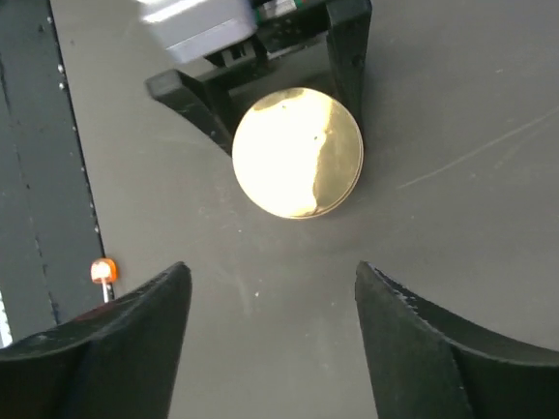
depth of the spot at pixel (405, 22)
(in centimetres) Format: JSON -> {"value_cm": 29.4}
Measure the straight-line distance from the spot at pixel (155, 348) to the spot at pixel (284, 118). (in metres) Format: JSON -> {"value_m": 0.175}
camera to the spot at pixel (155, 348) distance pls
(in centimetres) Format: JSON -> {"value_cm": 10.4}
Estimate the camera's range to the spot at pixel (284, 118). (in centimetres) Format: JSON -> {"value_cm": 24.5}
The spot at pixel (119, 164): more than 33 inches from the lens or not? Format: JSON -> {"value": false}
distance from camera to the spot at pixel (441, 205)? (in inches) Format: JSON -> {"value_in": 11.5}
